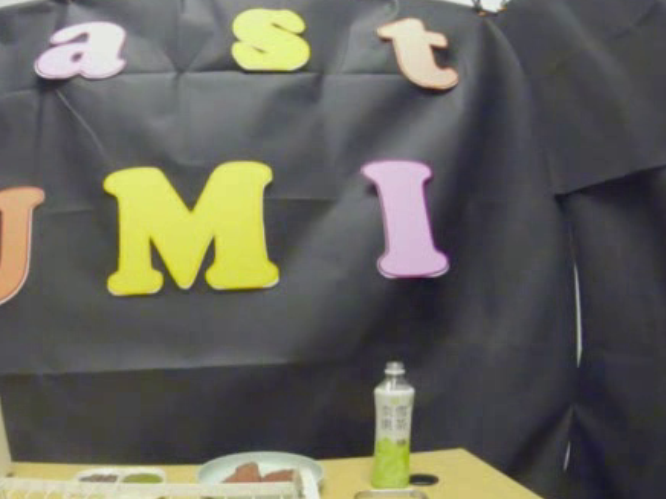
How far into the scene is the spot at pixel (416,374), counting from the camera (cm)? ~97.9 cm
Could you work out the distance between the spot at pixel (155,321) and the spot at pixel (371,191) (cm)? ~54.5 cm
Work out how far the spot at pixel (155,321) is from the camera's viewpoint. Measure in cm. ~89.6 cm
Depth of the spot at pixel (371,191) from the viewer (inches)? ~41.5 in
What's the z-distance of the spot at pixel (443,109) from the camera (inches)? ~45.3 in
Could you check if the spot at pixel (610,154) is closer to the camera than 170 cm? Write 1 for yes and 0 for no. 1
